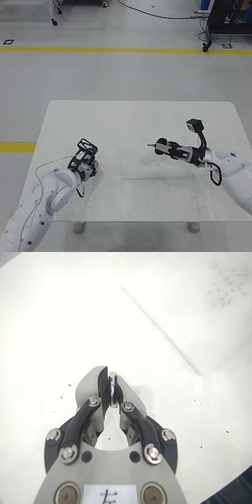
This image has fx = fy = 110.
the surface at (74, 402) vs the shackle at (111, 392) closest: the shackle at (111, 392)
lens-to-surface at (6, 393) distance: 16.6cm
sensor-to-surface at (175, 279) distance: 18.7cm
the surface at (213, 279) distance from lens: 18.8cm
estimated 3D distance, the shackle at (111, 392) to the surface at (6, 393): 20.1cm
